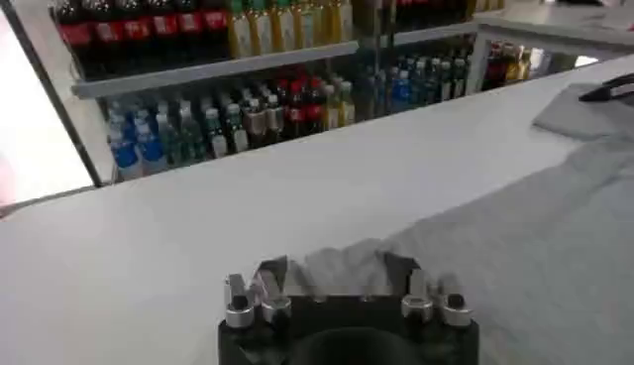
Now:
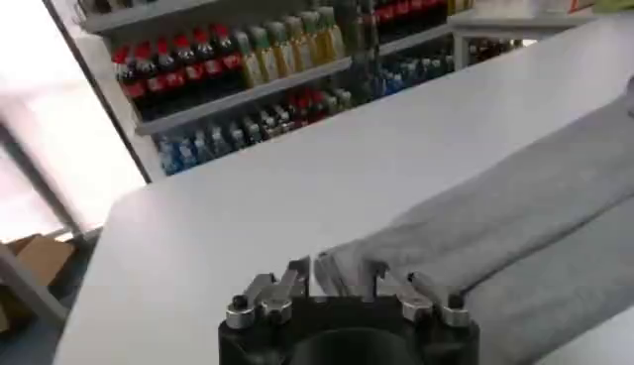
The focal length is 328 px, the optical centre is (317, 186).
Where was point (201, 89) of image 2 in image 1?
[170, 50]
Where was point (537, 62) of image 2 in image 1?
out of view
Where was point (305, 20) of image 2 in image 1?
out of view
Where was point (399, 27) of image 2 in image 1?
[415, 17]
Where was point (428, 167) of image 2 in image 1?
[608, 243]
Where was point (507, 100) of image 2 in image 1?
out of view
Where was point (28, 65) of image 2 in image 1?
out of view
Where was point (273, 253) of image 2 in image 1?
out of view
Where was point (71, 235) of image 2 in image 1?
out of view
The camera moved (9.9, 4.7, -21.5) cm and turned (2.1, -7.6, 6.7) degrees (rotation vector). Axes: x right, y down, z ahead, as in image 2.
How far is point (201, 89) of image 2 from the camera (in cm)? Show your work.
In image 1: (170, 50)
Lens distortion: small
Corrected for the turn = (170, 50) rotated by (-2.1, 7.6, -6.7) degrees = (208, 85)
Parallax in x = 208 − 201 = 7 px, too small to triangulate
Estimated depth ≈ 123.1 cm
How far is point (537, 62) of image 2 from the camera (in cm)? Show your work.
In image 1: out of view, so can't triangulate
Estimated depth ≈ 64.1 cm
